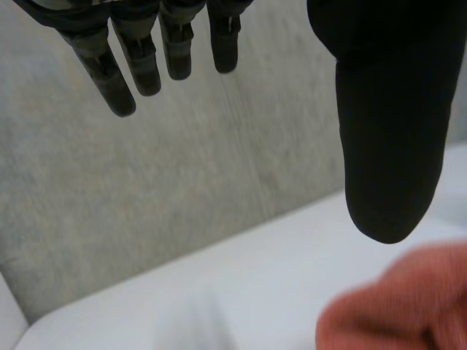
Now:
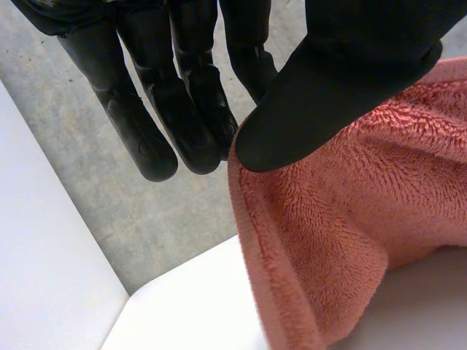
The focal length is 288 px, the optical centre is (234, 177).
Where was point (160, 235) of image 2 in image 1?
[76, 262]
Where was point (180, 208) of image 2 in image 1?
[101, 236]
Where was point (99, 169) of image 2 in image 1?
[13, 186]
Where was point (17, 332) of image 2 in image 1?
out of view
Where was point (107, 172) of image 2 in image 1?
[22, 191]
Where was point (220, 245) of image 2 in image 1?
[139, 277]
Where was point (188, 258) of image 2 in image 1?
[103, 287]
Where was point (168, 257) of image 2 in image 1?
[81, 285]
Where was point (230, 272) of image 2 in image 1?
[140, 317]
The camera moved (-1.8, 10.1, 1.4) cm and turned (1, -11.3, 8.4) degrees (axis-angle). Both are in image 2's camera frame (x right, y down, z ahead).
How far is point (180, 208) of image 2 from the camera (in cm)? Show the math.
Same point in image 1: (101, 236)
Lens distortion: small
Without the rotation = (101, 236) rotated by (-1, 11.3, -8.4) degrees = (174, 251)
Disparity in y = 251 − 208 = 43 px
Pixels from centre = 251 − 177 = 74 px
Depth = (focal length × move down − pixels from centre × move ahead) ÷ disparity = (288 × 10.1 − 74 × 1.4) ÷ 43 = (2908.8 − 103.6) ÷ 43 = 2805.2 ÷ 43 = 65.2 cm
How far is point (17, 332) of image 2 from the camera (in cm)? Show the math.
Same point in image 1: out of view, so can't triangulate
Depth ≈ 34.6 cm
